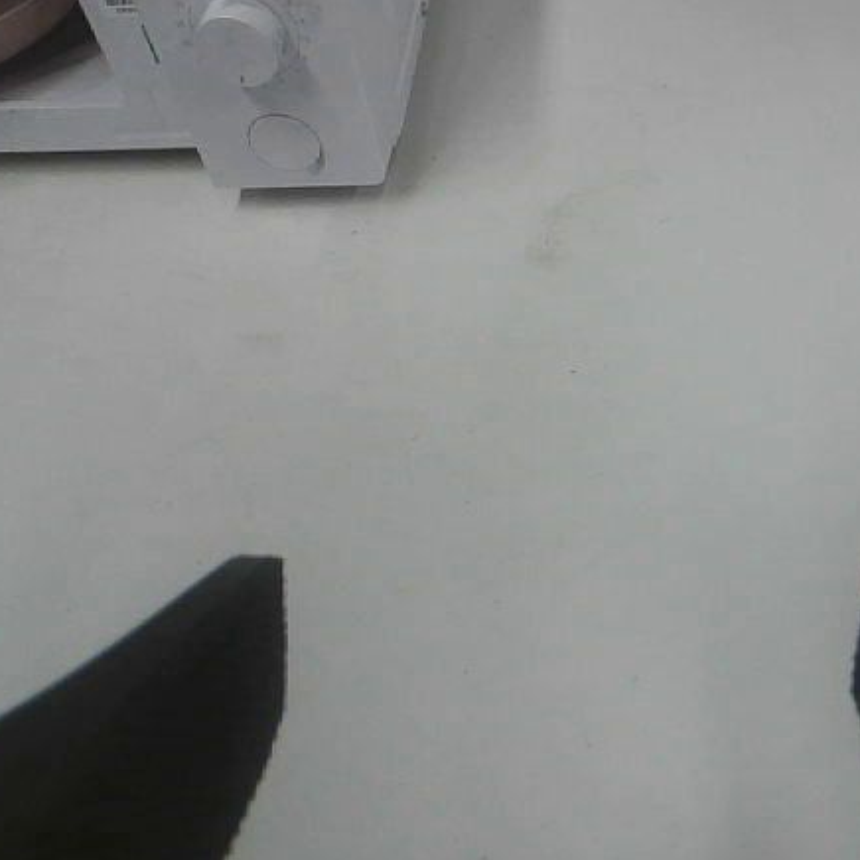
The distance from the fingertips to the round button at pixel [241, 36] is 0.384 m.
